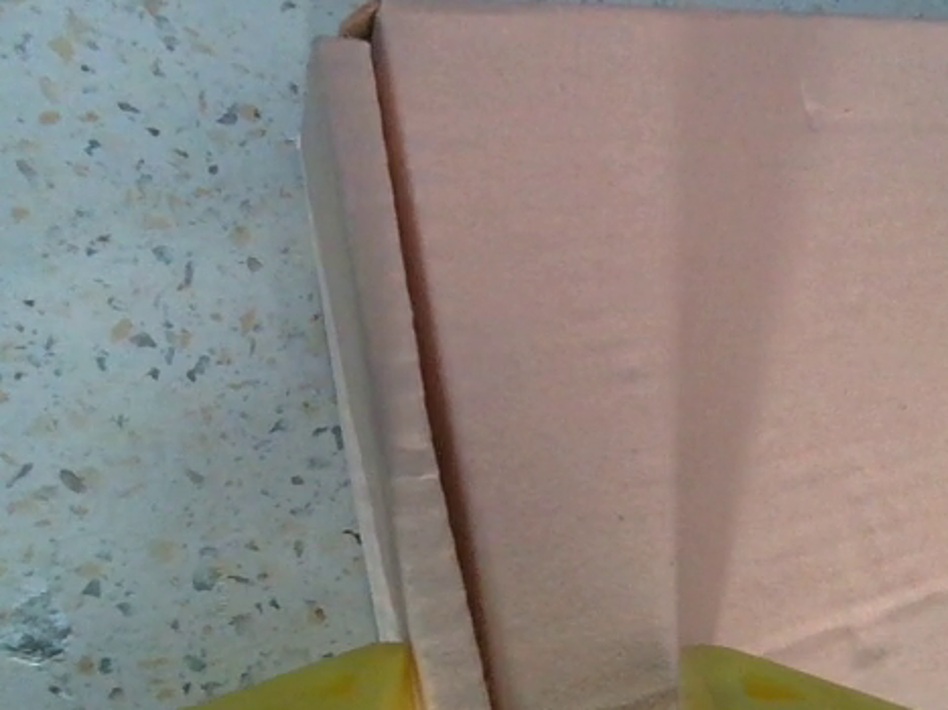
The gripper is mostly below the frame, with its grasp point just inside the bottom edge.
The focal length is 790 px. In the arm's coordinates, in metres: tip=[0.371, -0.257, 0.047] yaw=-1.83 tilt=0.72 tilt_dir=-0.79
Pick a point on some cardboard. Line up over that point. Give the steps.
Cardboard: at (776, 307)
Where the gripper would land: (546, 686)
Error right in the picture ≈ 0.029 m
Error up in the picture ≈ 0.046 m
Picture right, in the arm's axes = (cos(yaw), sin(yaw)) = (cos(-1.83), sin(-1.83)) = (-0.256, -0.967)
Picture up, in the arm's axes = (-sin(yaw), cos(yaw)) = (0.967, -0.256)
Move = error right * picture right + error up * picture up = 0.029 * (-0.256, -0.967) + 0.046 * (0.967, -0.256) = (0.037, -0.040) m
New position = tip + move = (0.371, -0.257) + (0.037, -0.040) = (0.408, -0.297) m
Length of the move = sqrt(0.037^2 + (-0.040)^2) = 0.054 m
Lined up to begin with (within 0.02 m)? 0.054 >= 0.02, so no
